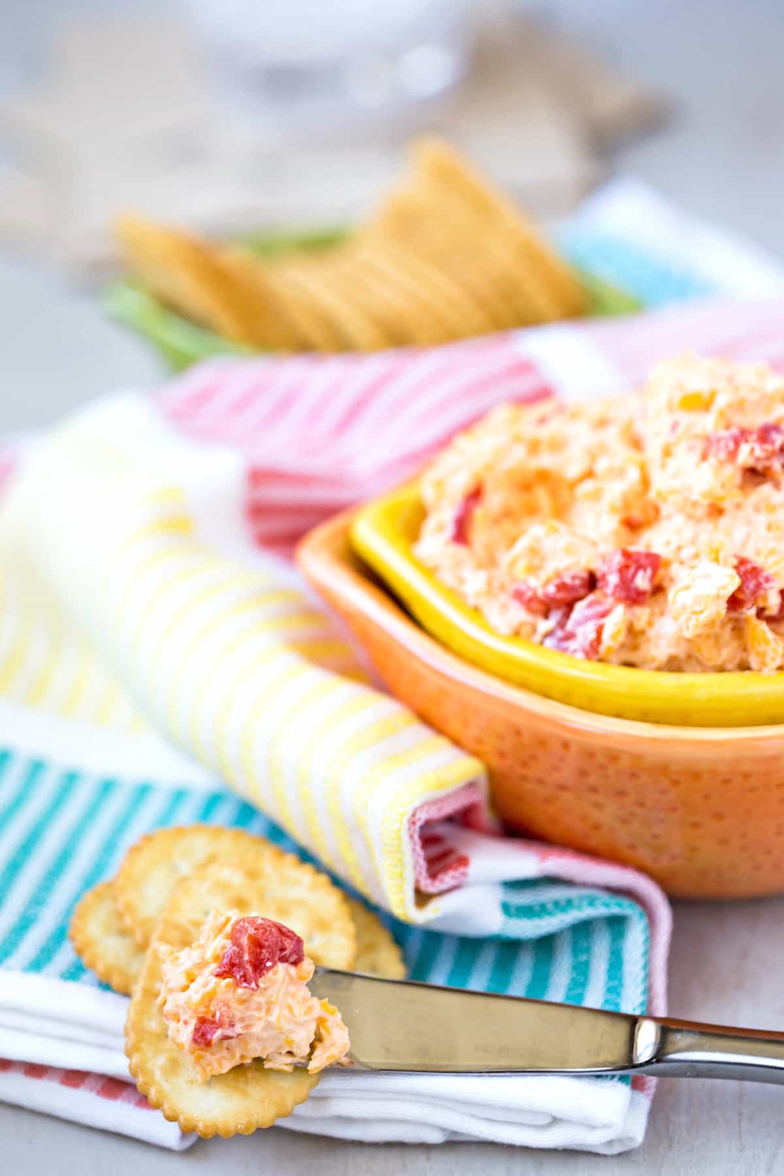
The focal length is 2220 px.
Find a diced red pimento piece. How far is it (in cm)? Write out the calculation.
Position in the image: (259, 950)
Edge pixels: (215, 969), (298, 935)
Size in pixels = √((298 − 215)² + (969 − 935)²) = 90 px
Real size ≈ 1.4 cm
Distance = focal length × real size ÷ size in pixels = 2220 × 1.4 ÷ 90 = 34.5 cm
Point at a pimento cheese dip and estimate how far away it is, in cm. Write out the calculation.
Position in the image: (247, 999)
Edge pixels: (160, 950), (345, 1054)
Size in pixels = √((345 − 160)² + (1054 − 950)²) = 212 px
Real size ≈ 3.3 cm
Distance = focal length × real size ÷ size in pixels = 2220 × 3.3 ÷ 212 = 34.6 cm
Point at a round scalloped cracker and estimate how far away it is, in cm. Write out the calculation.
Position in the image: (178, 931)
Edge pixels: (182, 1129), (283, 854)
Size in pixels = √((283 − 182)² + (1129 − 854)²) = 293 px
Real size ≈ 4.6 cm
Distance = focal length × real size ÷ size in pixels = 2220 × 4.6 ÷ 293 = 34.9 cm
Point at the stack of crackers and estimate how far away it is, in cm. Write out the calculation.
Position in the image: (370, 273)
Edge pixels: (148, 287), (561, 259)
Size in pixels = √((561 − 148)² + (287 − 259)²) = 414 px
Real size ≈ 10.2 cm
Distance = focal length × real size ÷ size in pixels = 2220 × 10.2 ÷ 414 = 54.7 cm
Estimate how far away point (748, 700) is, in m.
0.350
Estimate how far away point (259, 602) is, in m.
0.416
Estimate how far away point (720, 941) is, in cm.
38.4
